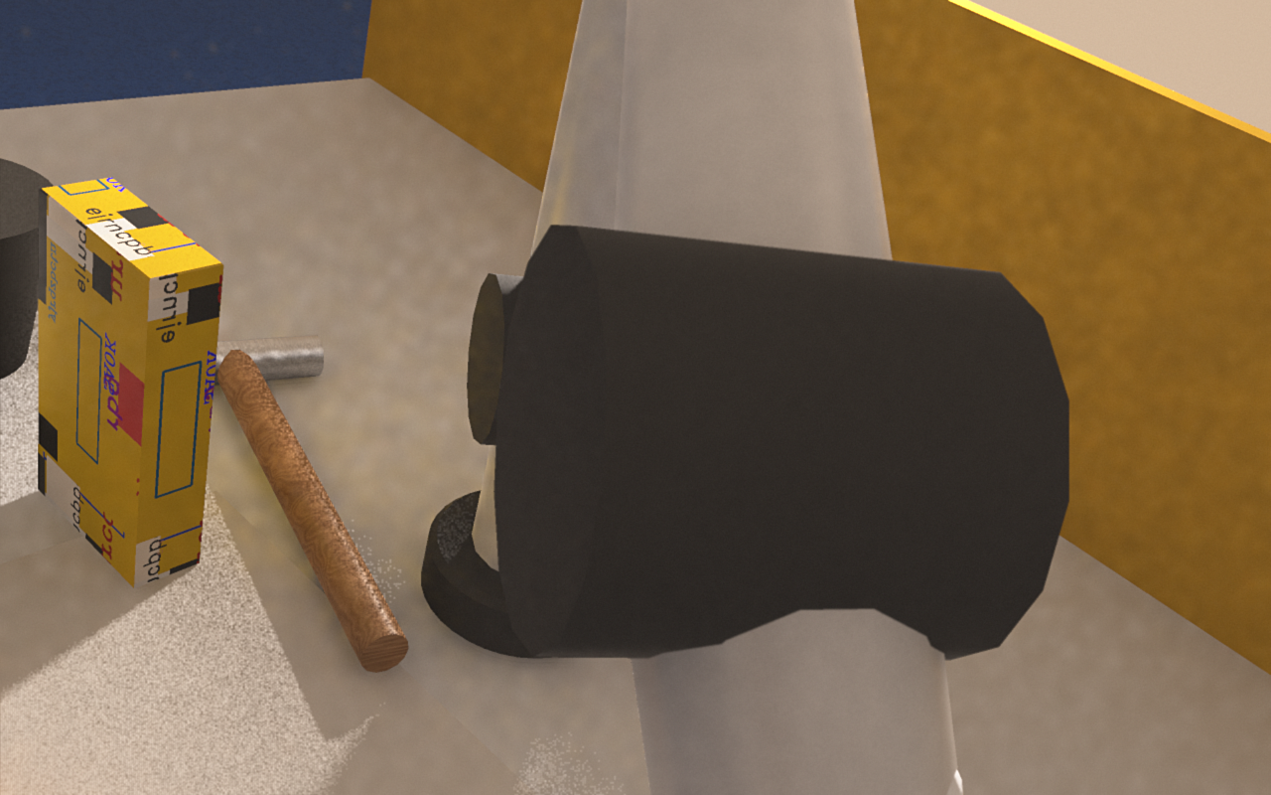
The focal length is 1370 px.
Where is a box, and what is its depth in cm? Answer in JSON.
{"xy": [125, 376], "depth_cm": 63.3}
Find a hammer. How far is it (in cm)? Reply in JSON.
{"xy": [306, 490], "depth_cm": 74.4}
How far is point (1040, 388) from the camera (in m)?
0.254
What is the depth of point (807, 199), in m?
0.285
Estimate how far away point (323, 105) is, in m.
1.267
